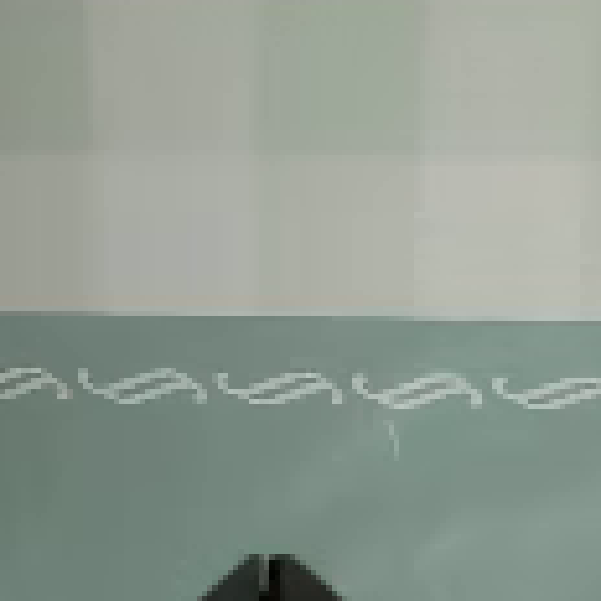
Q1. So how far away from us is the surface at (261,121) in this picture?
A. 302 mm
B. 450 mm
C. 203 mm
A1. A

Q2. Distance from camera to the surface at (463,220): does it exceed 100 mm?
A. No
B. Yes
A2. B

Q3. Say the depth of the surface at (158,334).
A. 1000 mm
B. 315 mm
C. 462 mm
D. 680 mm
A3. B

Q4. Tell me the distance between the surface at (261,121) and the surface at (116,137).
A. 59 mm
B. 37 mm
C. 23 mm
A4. B

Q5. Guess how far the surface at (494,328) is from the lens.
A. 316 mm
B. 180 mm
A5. A

